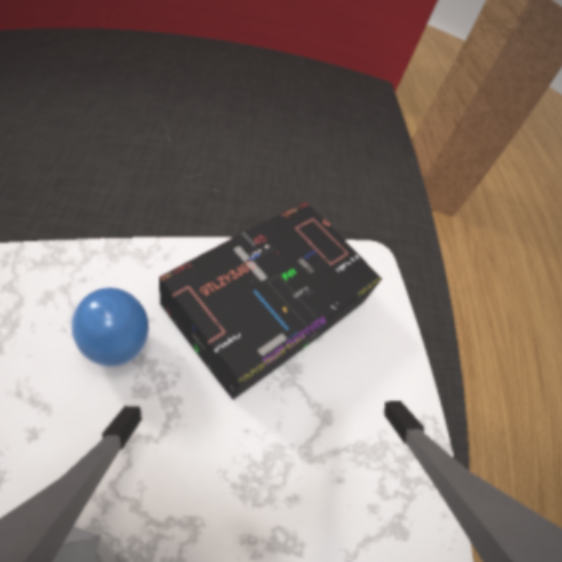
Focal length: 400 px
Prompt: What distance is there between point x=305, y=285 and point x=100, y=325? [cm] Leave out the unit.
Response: 11.4

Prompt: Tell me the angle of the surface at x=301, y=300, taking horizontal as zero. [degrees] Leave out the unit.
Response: 0

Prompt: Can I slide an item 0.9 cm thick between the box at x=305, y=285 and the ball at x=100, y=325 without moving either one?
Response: Yes

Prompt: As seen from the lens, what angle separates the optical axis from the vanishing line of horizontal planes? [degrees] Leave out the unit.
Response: 54

